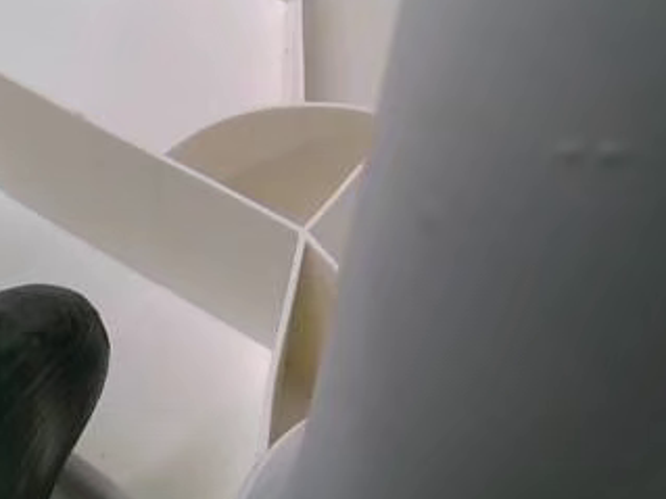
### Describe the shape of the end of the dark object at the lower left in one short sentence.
It has a rounded, blunt tip.

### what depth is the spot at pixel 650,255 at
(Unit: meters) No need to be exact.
0.06 m.

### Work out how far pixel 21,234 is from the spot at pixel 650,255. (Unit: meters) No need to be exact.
0.13 m.

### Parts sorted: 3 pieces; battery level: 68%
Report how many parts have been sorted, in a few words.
3 pieces

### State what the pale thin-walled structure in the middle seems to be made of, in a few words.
Off-white moulded plastic

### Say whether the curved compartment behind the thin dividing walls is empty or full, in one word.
Empty

